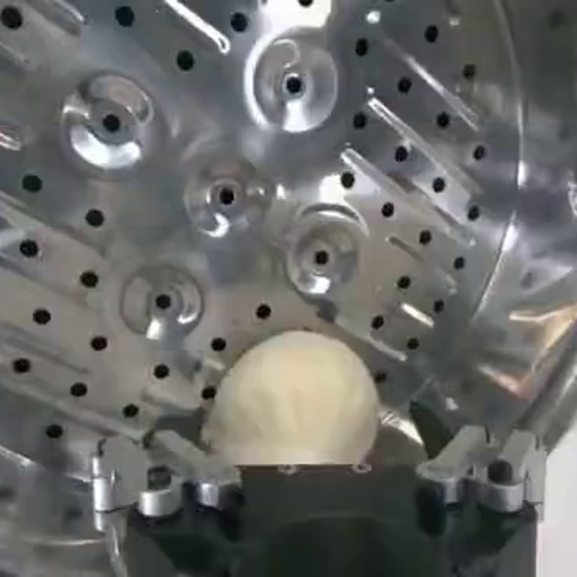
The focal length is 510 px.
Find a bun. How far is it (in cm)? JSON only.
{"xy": [292, 411], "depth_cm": 20.5}
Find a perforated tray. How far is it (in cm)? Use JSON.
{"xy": [174, 220], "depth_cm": 20.6}
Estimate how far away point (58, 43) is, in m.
0.175
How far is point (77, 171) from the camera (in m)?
0.190
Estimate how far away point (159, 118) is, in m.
0.192
